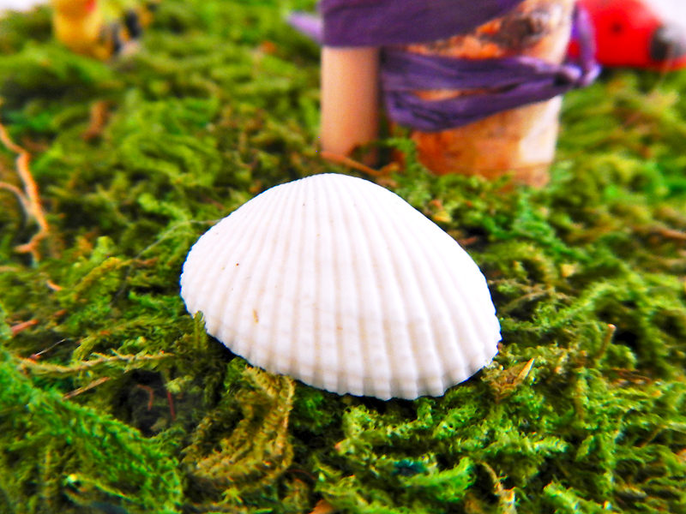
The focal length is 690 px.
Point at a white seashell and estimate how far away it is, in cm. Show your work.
Pixel: (343, 289)
Opposite edges: (191, 248), (497, 333)
Span in the image = √((497 − 191)² + (333 − 248)²) = 318 px
Actual span ≈ 3.4 cm
Distance from the camera = focal length × actual span / span in the image = 690 × 3.4 / 318 = 7.4 cm
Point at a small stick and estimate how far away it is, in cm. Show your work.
Pixel: (349, 98)
Opposite edges: (344, 155), (352, 47)
Span in the image = √((352 − 344)² + (155 − 47)²) = 108 px
Actual span ≈ 1.6 cm
Distance from the camera = focal length × actual span / span in the image = 690 × 1.6 / 108 = 10.2 cm
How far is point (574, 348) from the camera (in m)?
0.081
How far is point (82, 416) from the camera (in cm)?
7.1
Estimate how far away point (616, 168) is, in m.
0.114
